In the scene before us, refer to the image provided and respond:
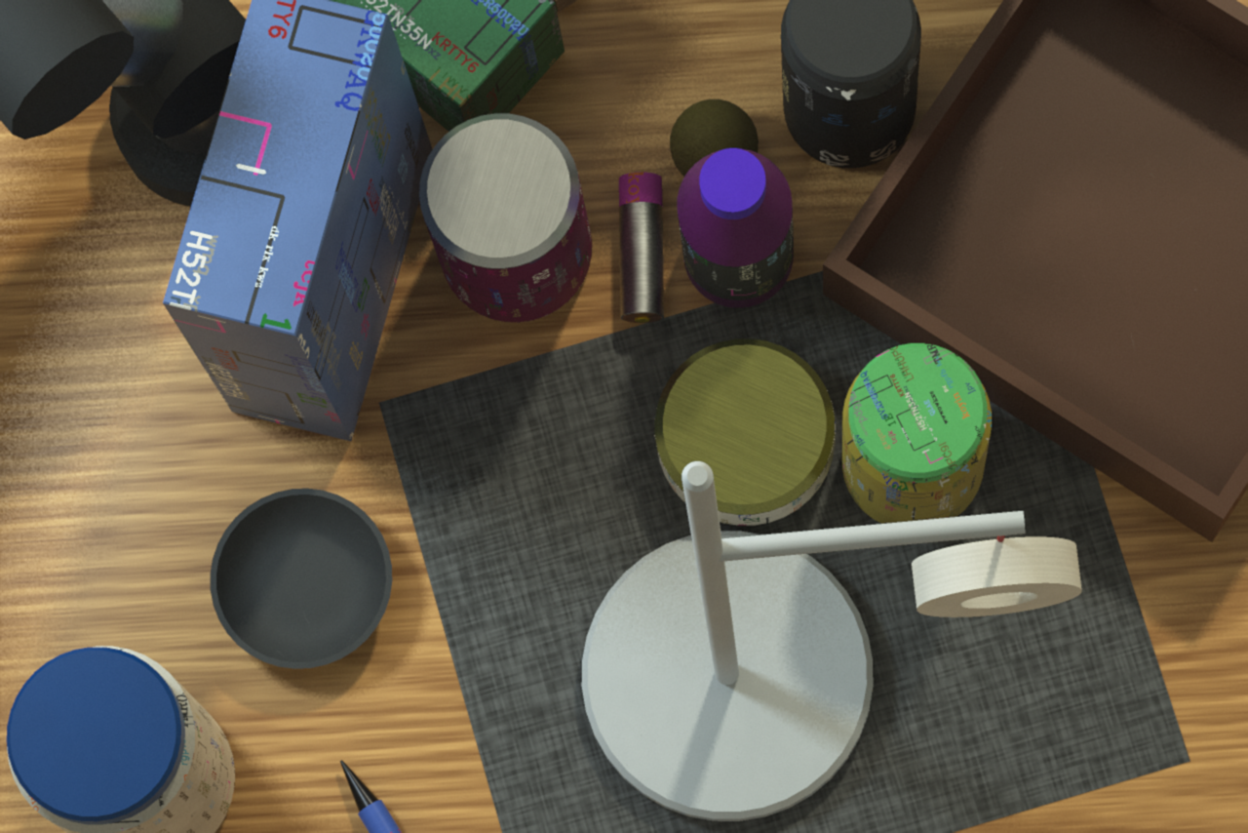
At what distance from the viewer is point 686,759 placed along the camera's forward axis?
6.272 feet

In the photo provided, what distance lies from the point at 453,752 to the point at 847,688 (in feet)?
0.62

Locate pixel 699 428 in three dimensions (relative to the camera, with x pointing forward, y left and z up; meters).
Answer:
(1.925, -0.036, -0.006)

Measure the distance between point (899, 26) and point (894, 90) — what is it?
0.115 feet

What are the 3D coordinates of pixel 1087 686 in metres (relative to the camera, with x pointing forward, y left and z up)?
(1.924, -0.218, -0.127)

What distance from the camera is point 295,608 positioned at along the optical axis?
1.95 metres

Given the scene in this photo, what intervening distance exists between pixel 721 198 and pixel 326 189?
0.19m

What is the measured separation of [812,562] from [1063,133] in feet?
0.81

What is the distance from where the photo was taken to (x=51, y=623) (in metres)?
1.96

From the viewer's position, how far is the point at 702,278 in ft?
6.37

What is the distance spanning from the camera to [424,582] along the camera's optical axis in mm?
1951

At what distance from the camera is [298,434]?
197.0 cm

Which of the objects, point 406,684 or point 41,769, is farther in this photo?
point 406,684

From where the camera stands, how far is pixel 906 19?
1.86 metres

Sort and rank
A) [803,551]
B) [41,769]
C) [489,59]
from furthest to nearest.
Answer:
[489,59], [41,769], [803,551]

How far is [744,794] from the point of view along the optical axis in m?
1.91

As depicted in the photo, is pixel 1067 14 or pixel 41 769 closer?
pixel 41 769
